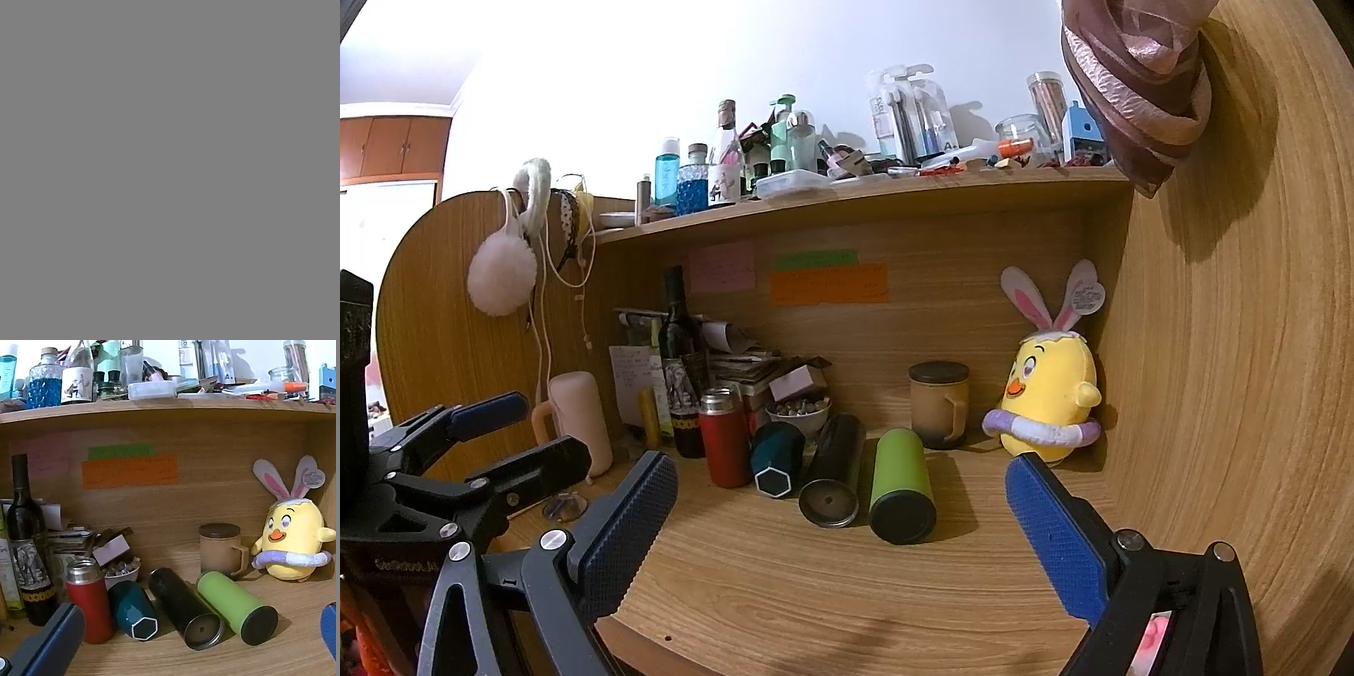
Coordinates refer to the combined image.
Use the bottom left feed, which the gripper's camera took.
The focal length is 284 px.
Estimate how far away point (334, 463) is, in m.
0.56
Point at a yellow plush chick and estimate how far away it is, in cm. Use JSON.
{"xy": [294, 544], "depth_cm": 55.7}
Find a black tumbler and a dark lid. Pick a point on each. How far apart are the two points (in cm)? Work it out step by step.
Black tumbler: at (185, 609), depth ≈ 40.6 cm
Dark lid: at (219, 531), depth ≈ 60.8 cm
Gap in the image plane ≈ 12.8 cm
Depth gap = 60.8 - 40.6 = 20.2 cm
Distance = √(gap in the image plane² + depth gap²) = √(12.8² + 20.2²) = 23.9 cm
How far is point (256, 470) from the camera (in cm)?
65.1
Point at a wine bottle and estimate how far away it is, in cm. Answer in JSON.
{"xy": [28, 544], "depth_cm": 39.6}
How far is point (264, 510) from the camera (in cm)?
69.3
